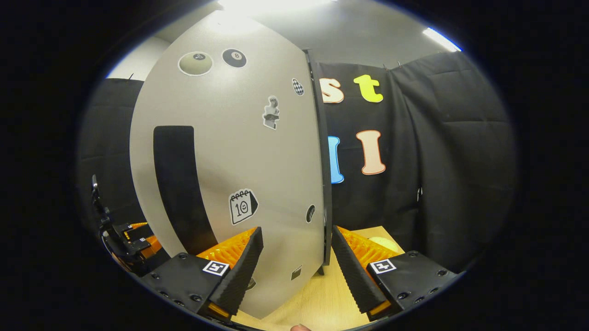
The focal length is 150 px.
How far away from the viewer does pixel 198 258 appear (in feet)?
0.199

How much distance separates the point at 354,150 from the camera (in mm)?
821

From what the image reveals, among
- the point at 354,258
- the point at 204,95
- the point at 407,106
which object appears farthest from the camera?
the point at 407,106

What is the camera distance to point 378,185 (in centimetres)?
81.5

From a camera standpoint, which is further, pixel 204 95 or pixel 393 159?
pixel 393 159

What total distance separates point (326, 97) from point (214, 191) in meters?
0.902

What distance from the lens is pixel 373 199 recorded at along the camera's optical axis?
825 mm

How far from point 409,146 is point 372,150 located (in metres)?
0.267

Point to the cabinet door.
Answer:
[230,138]

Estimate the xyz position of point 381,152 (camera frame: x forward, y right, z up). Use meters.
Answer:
(0.800, 0.538, 0.115)

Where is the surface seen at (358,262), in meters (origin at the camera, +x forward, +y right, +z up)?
(0.070, 0.040, -0.069)

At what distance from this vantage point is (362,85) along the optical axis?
79.7 centimetres

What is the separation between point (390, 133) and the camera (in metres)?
0.783

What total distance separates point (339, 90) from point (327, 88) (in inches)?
3.19

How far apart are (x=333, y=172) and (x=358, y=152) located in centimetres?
20.8

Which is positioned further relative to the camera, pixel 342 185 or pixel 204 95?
pixel 342 185

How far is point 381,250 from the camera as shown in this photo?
0.260ft

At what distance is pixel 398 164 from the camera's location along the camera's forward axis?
30.34 inches
